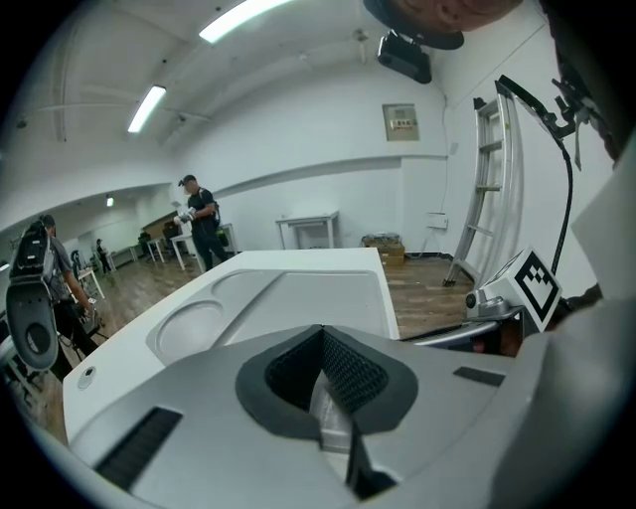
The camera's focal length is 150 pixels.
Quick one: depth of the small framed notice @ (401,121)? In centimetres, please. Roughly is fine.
149 centimetres
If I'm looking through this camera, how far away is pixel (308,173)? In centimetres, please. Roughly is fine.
218 centimetres
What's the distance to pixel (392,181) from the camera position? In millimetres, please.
1914 millimetres
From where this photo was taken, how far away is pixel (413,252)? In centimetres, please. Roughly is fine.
209 centimetres
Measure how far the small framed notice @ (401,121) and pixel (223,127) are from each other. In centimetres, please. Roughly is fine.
304 centimetres
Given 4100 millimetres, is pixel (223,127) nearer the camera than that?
Yes
